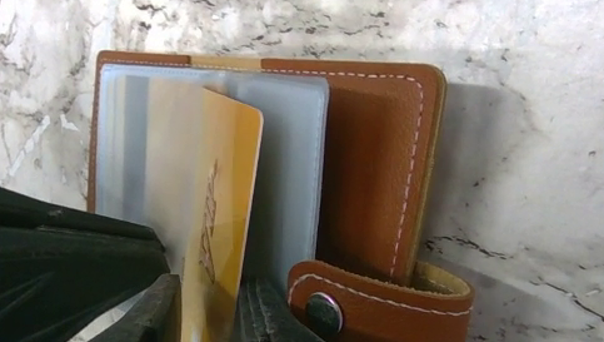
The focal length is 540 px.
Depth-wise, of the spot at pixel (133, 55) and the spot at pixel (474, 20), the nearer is the spot at pixel (474, 20).
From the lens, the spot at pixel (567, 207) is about 116 mm away.
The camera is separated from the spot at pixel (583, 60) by 114 mm.
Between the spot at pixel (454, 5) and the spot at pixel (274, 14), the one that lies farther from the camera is the spot at pixel (274, 14).
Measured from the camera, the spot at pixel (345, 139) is 129 mm away.
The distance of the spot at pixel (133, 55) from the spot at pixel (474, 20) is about 122 mm.
